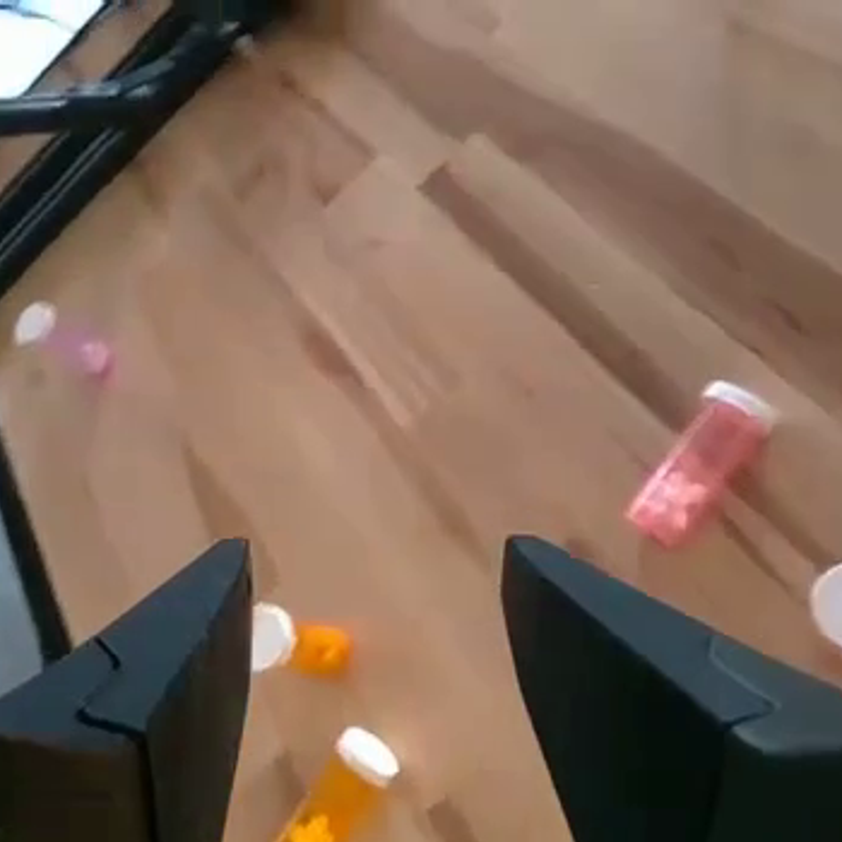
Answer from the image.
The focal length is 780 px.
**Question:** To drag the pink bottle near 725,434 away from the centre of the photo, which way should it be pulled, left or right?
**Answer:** right

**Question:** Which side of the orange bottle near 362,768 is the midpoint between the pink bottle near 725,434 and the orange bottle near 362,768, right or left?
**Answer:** right

